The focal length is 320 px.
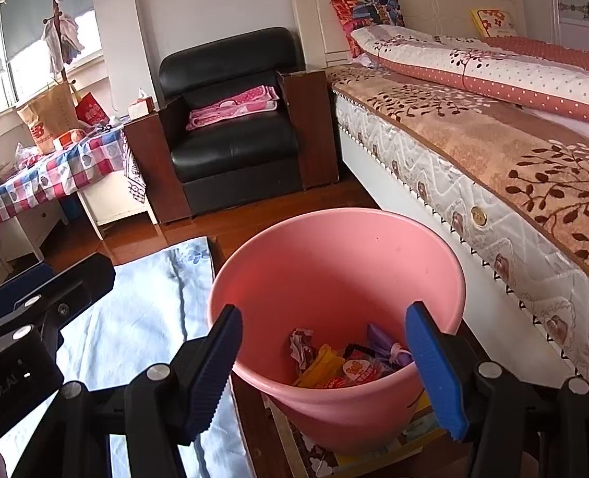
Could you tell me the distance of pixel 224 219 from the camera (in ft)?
4.74

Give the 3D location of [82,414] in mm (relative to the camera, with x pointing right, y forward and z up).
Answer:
(-56, 61, -45)

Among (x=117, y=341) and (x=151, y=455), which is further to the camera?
(x=117, y=341)

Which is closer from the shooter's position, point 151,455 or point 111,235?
point 151,455

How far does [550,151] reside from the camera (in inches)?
15.86

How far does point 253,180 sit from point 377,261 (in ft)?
3.70

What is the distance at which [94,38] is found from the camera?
1504 millimetres

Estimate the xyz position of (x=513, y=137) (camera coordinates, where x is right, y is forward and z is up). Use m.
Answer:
(0.408, 0.480, 0.191)

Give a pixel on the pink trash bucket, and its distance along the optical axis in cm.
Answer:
(336, 249), 37.3 cm

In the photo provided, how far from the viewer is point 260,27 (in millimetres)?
1631

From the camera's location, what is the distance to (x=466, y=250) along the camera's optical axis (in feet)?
1.94

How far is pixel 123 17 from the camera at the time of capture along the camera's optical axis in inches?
54.49

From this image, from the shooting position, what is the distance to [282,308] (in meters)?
0.38

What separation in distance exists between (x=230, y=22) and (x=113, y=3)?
0.78 meters

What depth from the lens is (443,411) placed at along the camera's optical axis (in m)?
0.07

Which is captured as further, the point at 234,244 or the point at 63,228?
the point at 63,228

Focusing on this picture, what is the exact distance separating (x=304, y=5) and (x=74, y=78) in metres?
1.54

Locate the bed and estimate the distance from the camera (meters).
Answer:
(564, 186), 0.331 meters

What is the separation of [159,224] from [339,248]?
4.511ft
